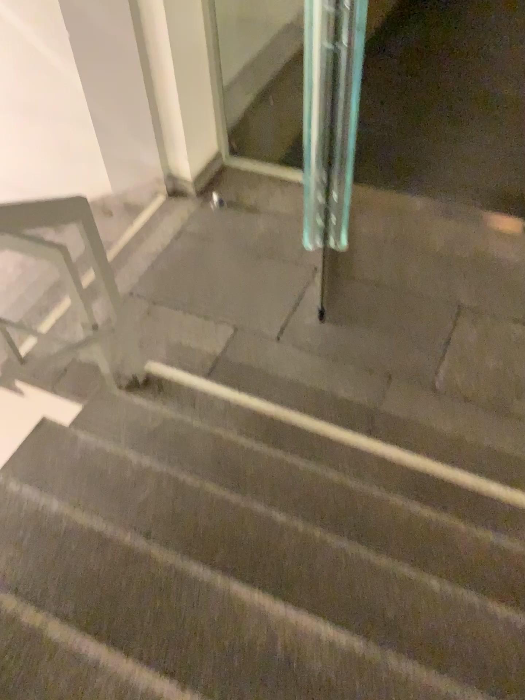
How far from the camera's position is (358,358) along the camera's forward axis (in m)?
2.80

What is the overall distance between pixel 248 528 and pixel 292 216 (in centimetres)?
221

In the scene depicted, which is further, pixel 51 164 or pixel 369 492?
pixel 51 164

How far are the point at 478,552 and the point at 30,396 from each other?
252cm

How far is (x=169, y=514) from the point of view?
1.82m

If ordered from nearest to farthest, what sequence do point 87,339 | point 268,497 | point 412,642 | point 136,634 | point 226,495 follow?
point 136,634 → point 412,642 → point 226,495 → point 268,497 → point 87,339

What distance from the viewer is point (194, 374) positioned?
2.71 meters

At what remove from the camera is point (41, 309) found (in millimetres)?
3512

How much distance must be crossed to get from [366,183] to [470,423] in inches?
72.2

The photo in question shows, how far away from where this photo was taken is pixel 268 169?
386cm

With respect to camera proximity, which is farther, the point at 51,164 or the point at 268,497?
the point at 51,164

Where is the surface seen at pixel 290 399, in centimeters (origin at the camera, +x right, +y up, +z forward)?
(13, -26, 265)

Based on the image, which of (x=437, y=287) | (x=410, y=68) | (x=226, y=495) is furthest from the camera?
(x=410, y=68)

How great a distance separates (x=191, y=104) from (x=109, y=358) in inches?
68.9

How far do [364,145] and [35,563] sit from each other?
3404mm

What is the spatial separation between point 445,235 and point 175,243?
1568 mm

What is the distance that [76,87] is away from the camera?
3471 mm

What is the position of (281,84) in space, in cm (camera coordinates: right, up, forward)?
(16, 205, 464)

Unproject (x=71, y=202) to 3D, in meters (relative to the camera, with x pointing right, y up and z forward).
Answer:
(-0.58, 0.43, 1.78)

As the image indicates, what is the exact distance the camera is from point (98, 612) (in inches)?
58.1

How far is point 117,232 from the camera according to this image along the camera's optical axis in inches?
142

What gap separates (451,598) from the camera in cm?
163

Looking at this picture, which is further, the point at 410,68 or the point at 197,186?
the point at 410,68
